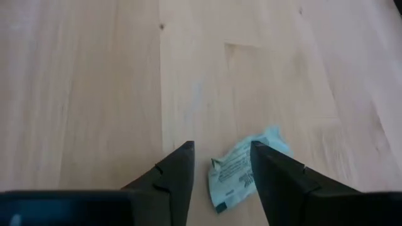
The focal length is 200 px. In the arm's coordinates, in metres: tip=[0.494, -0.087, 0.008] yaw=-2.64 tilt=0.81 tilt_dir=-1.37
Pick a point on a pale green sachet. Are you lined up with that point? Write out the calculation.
Pale green sachet: pixel (242, 172)
Going straight down, the gripper lands at: (213, 153)
Gap right in the picture ≈ 0.018 m
Gap up in the picture ≈ -0.011 m
Picture right, in the arm's axes = (cos(yaw), sin(yaw)) = (cos(-2.64), sin(-2.64)) = (-0.877, -0.481)
Picture up, in the arm's axes = (-sin(yaw), cos(yaw)) = (0.481, -0.877)
Move = gap right * picture right + gap up * picture up = 0.018 * (-0.877, -0.481) + (-0.011) * (0.481, -0.877) = (-0.021, 0.001) m
New position = tip + move = (0.494, -0.087) + (-0.021, 0.001) = (0.473, -0.086) m
Length of the move = sqrt((-0.021)^2 + 0.001^2) = 0.021 m
Lined up (within 0.02 m)? 0.021 >= 0.02, so no
